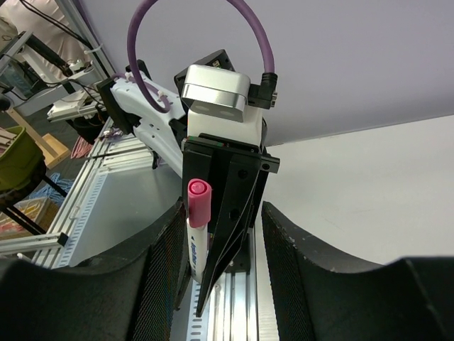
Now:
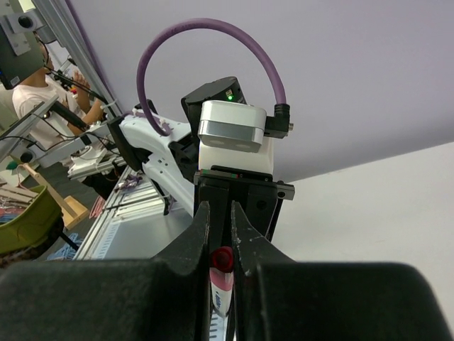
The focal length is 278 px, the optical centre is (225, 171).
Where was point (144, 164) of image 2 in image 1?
[135, 128]
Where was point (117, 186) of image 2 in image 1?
[102, 134]
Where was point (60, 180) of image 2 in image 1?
[36, 116]
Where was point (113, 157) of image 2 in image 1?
[95, 100]
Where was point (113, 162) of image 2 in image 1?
[97, 106]
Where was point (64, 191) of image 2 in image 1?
[41, 128]
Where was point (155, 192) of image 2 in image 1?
[143, 144]
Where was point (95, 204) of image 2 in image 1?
[76, 145]
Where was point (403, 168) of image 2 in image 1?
[392, 139]
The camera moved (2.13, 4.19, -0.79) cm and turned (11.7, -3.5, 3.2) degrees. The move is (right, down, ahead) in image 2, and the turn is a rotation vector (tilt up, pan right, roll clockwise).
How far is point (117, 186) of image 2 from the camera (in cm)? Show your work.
In image 1: (102, 134)
Lens distortion: small
Corrected for the turn = (102, 134) rotated by (-11.7, 3.5, -3.2) degrees = (122, 197)
Disparity in y = 197 - 186 = 11 px
Pixels from centre = 197 - 171 = 26 px
Depth = (focal length * move down - pixels from centre * move ahead) / disparity = (278 * 4.19 - 26 * (-0.79)) / 11 = (1164.82 - (-20.54)) / 11 = 1185.36 / 11 = 107.8 cm
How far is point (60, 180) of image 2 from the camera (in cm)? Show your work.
In image 1: (36, 116)
Lens distortion: small
Corrected for the turn = (36, 116) rotated by (-11.7, 3.5, -3.2) degrees = (61, 184)
Disparity in y = 184 - 180 = 4 px, too small to triangulate
Estimated depth ~ 360.4 cm
